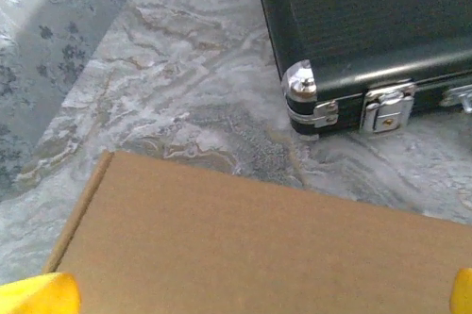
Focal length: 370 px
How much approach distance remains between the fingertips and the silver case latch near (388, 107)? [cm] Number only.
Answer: 11.9
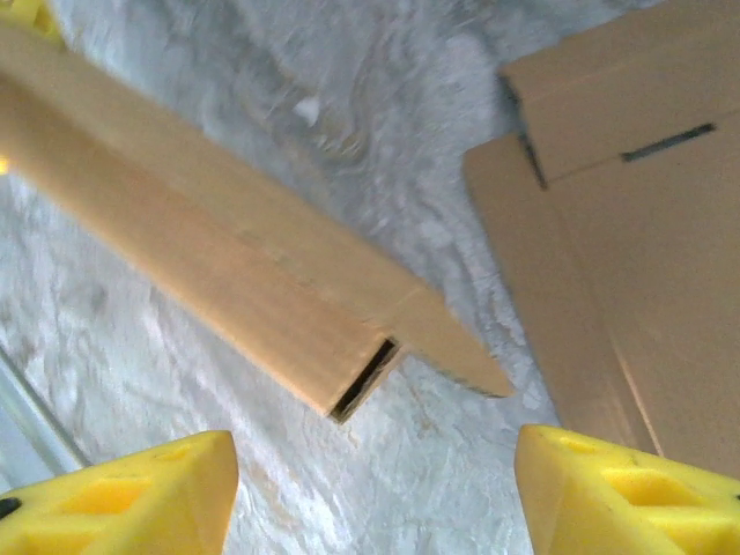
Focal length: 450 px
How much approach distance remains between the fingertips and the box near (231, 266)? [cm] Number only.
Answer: 6.5
